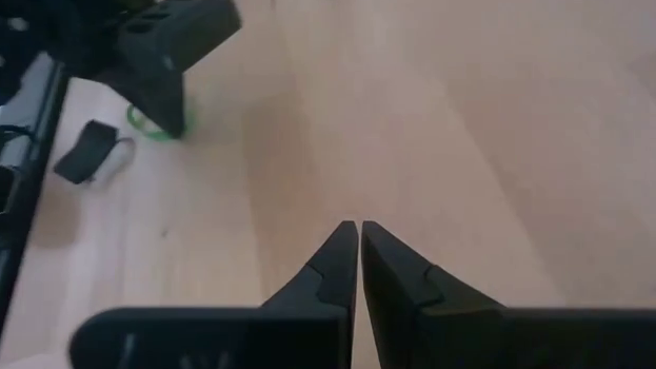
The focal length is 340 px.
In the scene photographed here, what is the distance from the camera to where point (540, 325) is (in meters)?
0.034

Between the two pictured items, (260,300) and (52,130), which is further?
(52,130)

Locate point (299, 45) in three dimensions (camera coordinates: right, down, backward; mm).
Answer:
(-24, -115, -285)

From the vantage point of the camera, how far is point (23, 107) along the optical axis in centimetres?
34.9

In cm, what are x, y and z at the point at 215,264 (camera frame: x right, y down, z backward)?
(-6.9, 4.8, -20.8)

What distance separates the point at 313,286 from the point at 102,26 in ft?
0.663

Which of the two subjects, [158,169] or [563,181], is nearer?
[563,181]

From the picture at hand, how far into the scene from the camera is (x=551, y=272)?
15.8cm

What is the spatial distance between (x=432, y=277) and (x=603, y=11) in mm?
254

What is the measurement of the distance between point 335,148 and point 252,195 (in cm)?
6.3

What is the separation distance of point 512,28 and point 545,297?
17.9cm

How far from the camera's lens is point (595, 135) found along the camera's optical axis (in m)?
0.183

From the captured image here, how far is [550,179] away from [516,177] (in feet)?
0.052

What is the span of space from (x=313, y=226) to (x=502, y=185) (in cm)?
10.8

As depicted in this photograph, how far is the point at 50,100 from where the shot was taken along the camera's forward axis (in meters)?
0.343

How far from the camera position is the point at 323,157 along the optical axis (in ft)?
0.736

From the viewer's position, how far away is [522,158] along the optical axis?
188mm

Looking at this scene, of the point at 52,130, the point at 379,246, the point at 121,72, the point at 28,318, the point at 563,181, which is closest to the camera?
the point at 379,246

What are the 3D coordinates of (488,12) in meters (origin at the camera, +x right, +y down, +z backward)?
(0.116, -0.125, -0.246)

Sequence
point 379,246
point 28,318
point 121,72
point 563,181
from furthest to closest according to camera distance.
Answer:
point 28,318
point 121,72
point 563,181
point 379,246

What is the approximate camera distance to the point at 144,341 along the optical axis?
0.110 feet

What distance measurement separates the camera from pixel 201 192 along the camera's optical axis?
0.783 feet
